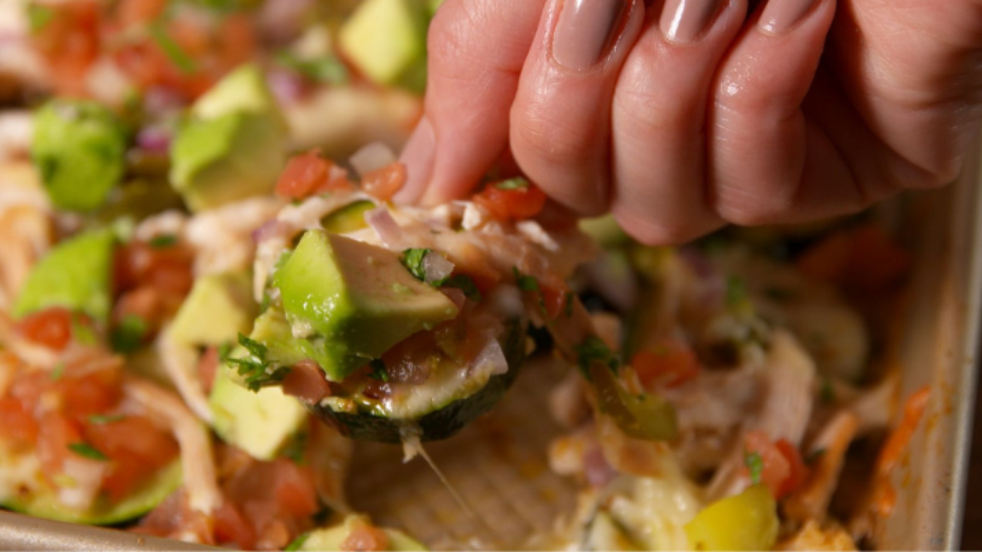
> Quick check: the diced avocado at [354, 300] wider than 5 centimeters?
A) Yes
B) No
B
